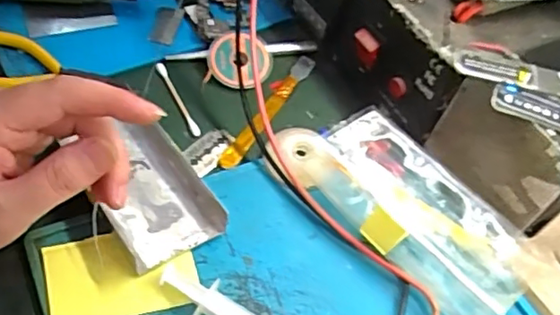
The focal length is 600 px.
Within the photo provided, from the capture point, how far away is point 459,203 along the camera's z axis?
1.153 feet

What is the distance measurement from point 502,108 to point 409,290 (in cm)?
10.9

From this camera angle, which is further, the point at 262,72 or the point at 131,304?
the point at 262,72

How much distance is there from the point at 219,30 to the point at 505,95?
0.21 m

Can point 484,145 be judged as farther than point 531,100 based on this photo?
Yes

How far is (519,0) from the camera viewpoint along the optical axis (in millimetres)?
353

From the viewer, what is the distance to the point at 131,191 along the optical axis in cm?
35.8

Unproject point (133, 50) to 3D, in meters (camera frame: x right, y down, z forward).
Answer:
(-0.109, -0.080, 0.442)

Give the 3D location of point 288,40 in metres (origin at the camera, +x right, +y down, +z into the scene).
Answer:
(0.006, -0.089, 0.463)

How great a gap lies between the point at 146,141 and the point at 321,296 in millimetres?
144

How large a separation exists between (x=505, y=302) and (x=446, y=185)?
74 millimetres

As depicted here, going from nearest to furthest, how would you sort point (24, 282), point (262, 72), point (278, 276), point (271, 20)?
1. point (24, 282)
2. point (278, 276)
3. point (262, 72)
4. point (271, 20)

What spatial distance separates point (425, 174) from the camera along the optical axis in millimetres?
360

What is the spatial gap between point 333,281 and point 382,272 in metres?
0.03

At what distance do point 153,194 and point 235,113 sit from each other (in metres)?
0.09

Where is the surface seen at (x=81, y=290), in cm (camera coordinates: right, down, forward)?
(-10.7, 7.2, 31.2)

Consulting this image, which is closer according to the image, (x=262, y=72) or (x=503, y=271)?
(x=503, y=271)

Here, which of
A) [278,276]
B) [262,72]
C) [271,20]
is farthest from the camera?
[271,20]

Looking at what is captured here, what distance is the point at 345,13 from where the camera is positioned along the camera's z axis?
41.9 centimetres

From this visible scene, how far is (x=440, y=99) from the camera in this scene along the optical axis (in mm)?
367

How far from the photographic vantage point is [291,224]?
364 millimetres

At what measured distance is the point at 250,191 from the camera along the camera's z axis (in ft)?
1.23

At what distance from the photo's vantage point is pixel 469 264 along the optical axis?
325 millimetres
